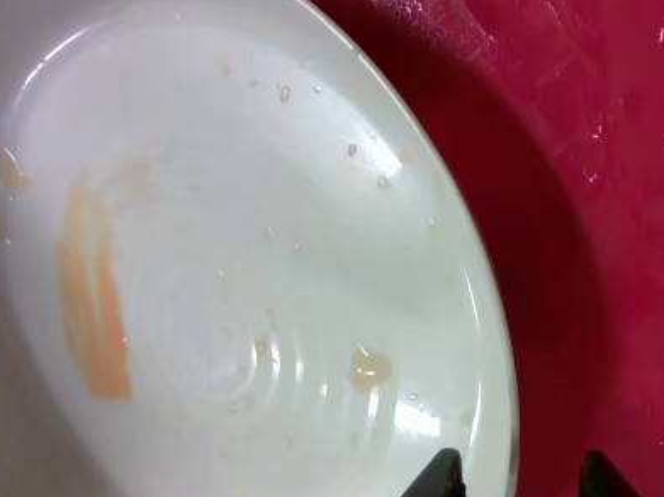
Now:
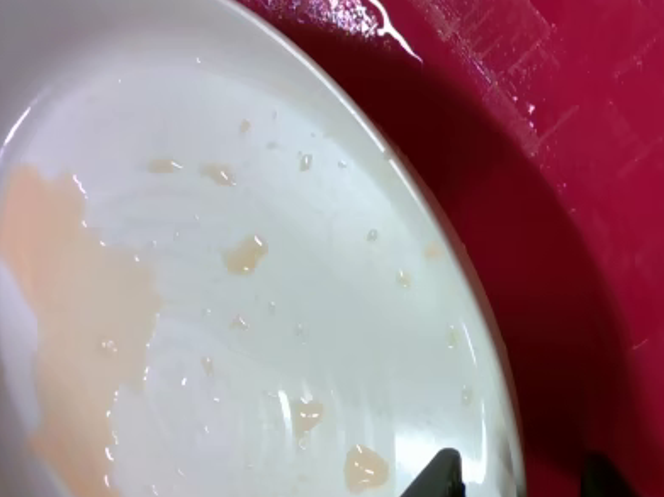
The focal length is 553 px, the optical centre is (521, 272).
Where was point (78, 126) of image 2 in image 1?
[65, 89]
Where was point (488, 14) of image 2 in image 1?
[438, 22]
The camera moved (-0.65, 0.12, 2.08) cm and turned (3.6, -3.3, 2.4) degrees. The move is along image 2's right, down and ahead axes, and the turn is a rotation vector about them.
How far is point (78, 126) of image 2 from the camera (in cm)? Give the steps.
In image 1: (65, 89)
Lens distortion: too large to triangulate
Estimated depth ~ 12.5 cm
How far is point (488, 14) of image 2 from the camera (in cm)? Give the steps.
In image 1: (438, 22)
Lens distortion: small
Without the rotation = (438, 22) rotated by (-3.6, 3.3, -2.4) degrees = (463, 67)
Shift in y = 67 - 14 = 53 px
Pixels from centre = 67 - 272 = -205 px
Depth = (focal length * move down - pixels from centre * move ahead) / shift = (553 * 0.12 - (-205) * 2.08) / 53 = (66.36 - (-426.4)) / 53 = 492.76 / 53 = 9.3 cm
